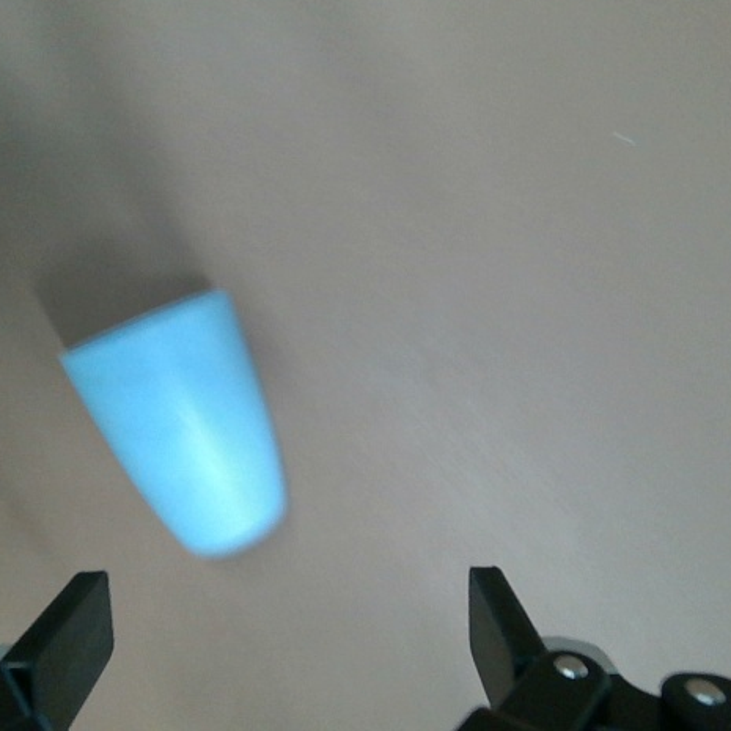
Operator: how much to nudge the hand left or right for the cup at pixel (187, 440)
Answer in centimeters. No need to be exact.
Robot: left by 5
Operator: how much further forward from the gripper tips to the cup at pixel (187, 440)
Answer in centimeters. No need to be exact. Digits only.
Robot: 9
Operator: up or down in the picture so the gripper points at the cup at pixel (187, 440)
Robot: up
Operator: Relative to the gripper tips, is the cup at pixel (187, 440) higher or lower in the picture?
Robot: higher
